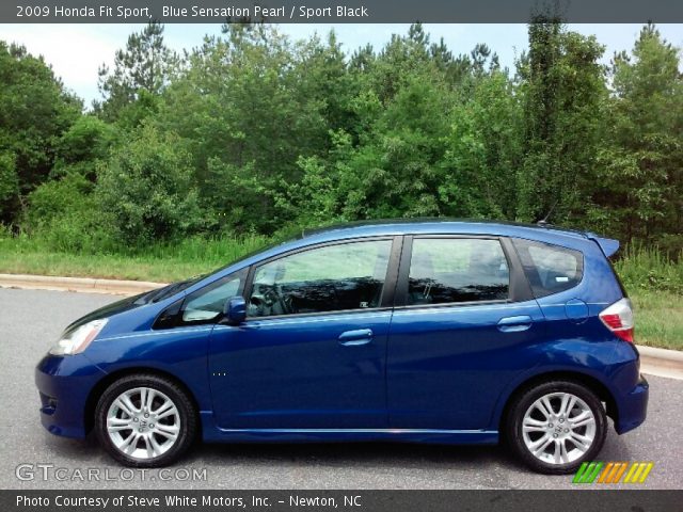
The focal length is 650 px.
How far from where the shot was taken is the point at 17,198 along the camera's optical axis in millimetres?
26688

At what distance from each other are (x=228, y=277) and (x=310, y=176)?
46.3 ft

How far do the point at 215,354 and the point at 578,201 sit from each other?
11355 millimetres

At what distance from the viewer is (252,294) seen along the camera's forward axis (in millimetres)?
4066

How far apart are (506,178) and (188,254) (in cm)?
672

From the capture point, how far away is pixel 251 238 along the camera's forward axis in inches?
625

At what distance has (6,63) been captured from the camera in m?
28.4

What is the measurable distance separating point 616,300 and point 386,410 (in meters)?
1.58

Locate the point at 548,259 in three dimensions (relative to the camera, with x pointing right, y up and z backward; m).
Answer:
(1.31, -0.02, -4.13)

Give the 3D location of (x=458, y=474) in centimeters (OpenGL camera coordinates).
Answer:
(71, -133, -398)

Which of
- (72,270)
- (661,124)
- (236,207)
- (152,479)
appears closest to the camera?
(152,479)

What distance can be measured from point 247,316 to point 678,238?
1340cm

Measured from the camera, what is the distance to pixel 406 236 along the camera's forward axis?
419 centimetres

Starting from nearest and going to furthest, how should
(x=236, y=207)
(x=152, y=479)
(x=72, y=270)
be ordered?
(x=152, y=479) → (x=72, y=270) → (x=236, y=207)

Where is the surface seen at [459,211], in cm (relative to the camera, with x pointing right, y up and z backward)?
(293, 110, -1619)

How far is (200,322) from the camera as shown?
4.02 meters

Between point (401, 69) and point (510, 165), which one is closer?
point (510, 165)

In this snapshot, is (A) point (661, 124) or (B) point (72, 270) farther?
(A) point (661, 124)

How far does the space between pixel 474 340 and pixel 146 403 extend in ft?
6.66

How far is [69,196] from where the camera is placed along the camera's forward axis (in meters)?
24.9

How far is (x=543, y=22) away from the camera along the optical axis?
39.8ft

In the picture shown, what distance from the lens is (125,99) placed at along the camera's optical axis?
45.4 meters

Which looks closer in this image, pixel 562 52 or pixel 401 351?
pixel 401 351
